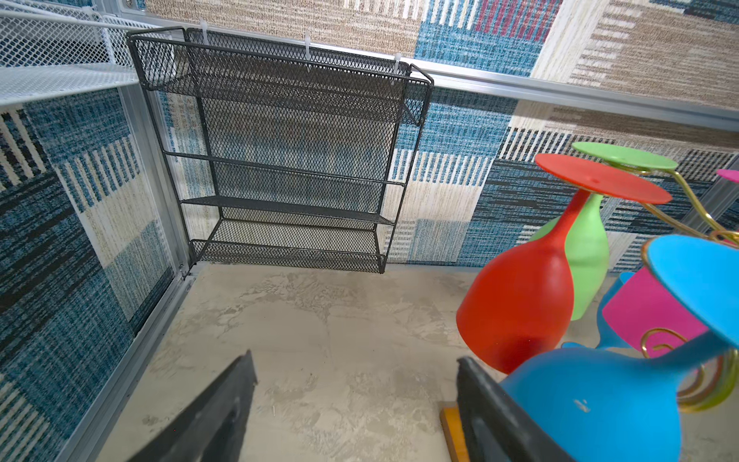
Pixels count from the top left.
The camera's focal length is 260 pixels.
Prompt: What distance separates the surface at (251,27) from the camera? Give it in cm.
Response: 38.5 centimeters

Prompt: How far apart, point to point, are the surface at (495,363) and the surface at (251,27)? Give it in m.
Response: 0.506 meters

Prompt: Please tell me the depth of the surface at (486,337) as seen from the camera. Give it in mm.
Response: 234 millimeters

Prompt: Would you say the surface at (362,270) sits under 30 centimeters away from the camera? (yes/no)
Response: no

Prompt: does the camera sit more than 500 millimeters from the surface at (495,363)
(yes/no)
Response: no

